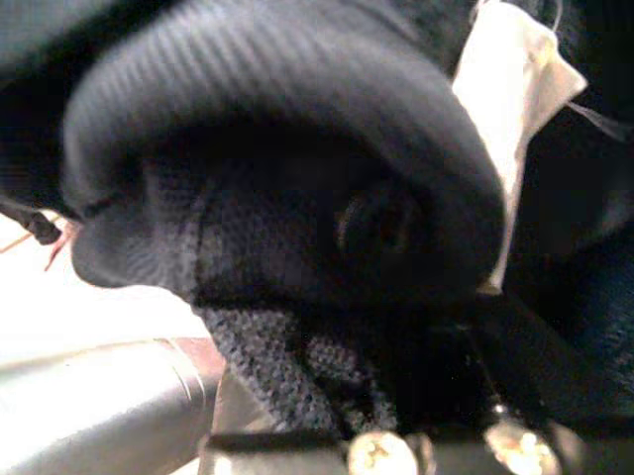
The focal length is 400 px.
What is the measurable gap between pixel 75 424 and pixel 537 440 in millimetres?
247

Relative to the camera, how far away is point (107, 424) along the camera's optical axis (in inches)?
9.15

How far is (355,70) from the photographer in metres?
0.063

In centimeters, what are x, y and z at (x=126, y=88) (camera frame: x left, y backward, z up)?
(3.0, -6.2, 2.3)

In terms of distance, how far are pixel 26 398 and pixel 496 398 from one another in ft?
0.820

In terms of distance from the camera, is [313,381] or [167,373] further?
[167,373]

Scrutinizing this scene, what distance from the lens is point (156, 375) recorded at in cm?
26.1

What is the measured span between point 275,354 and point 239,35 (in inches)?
1.91

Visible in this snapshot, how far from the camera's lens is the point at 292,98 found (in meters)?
0.063

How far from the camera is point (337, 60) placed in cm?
6.2

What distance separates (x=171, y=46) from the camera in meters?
0.062

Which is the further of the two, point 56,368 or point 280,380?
point 56,368

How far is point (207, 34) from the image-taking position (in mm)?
62

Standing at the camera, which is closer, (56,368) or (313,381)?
(313,381)

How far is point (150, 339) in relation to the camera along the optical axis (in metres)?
0.285

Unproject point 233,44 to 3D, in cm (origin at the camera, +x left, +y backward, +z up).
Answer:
(1.3, -6.2, 2.9)

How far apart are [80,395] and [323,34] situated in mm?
251

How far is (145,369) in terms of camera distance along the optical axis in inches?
10.25

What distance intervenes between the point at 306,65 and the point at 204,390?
264 millimetres

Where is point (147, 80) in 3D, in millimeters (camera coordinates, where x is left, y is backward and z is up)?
(27, -62, 24)

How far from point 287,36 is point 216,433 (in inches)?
2.33
